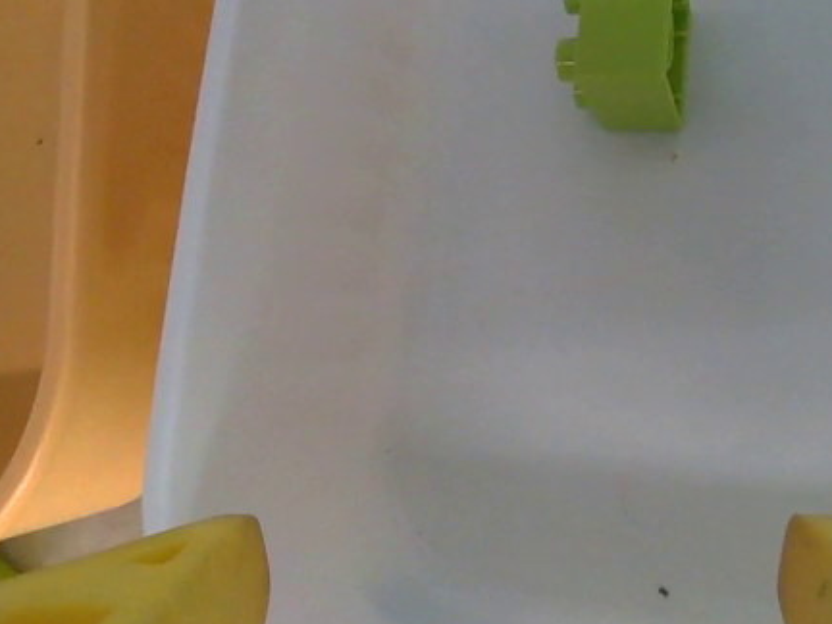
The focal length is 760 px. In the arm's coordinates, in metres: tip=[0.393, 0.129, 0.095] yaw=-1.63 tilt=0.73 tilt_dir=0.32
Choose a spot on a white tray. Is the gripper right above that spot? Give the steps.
White tray: at (522, 366)
Where the gripper would land: (636, 500)
Error right in the image ≈ -0.026 m
Error up in the image ≈ 0.031 m
Image right, in the arm's axes = (cos(yaw), sin(yaw)) = (cos(-1.63), sin(-1.63)) = (-0.059, -0.998)
Image up, in the arm's axes = (-sin(yaw), cos(yaw)) = (0.998, -0.059)
Move = error right · image right + error up · image up = -0.026 · (-0.059, -0.998) + 0.031 · (0.998, -0.059) = (0.032, 0.024) m
Goal = tip + move = (0.393, 0.129) + (0.032, 0.024) = (0.425, 0.153) m
Distance to move = √(0.032² + 0.024²) = 0.040 m
Lined up (within 0.02 m)? 0.040 ≥ 0.02, so no
